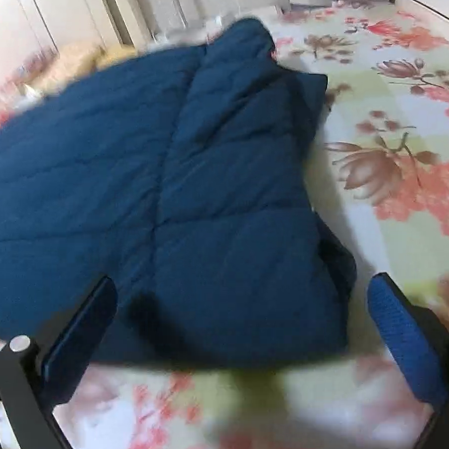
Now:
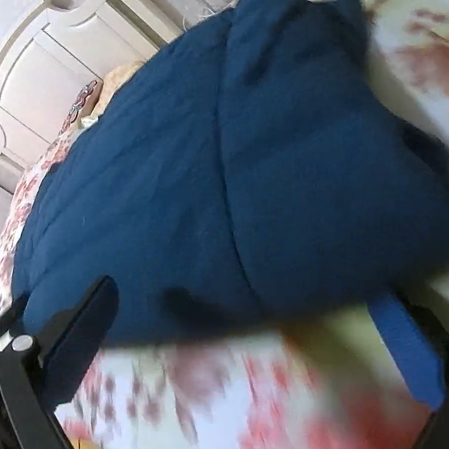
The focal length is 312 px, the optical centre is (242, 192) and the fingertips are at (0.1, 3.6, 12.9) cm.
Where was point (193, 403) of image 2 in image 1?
[79, 411]
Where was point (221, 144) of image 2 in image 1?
[158, 202]
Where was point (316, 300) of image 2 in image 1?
[209, 357]
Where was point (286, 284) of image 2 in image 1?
[185, 338]
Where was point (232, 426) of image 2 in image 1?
[114, 440]
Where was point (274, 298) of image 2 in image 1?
[172, 347]
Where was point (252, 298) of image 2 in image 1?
[151, 341]
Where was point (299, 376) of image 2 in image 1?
[183, 411]
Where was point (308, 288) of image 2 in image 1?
[204, 347]
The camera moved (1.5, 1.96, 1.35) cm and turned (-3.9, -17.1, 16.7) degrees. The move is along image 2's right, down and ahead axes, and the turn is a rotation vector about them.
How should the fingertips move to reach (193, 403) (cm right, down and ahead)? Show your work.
Match in image 1: (79, 411)
Lens distortion: too large to triangulate
Estimated depth ≈ 14.3 cm
Right of the camera ≈ -2.8 cm
Down from the camera ≈ 11.8 cm
Offset = (right, down, depth) − fingertips = (-2.8, 11.8, 14.3) − (0.1, 3.6, 12.9) = (-2.9, 8.2, 1.4) cm
Between the fingers? no
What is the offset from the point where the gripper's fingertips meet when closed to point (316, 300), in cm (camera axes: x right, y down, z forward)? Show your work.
Match in image 1: (209, 357)
Lens distortion: too large to triangulate
Estimated depth ≈ 11.2 cm
Right of the camera ≈ 2.8 cm
Down from the camera ≈ 4.1 cm
Offset = (right, down, depth) − fingertips = (2.8, 4.1, 11.2) − (0.1, 3.6, 12.9) = (2.7, 0.5, -1.7) cm
Between the fingers? maybe
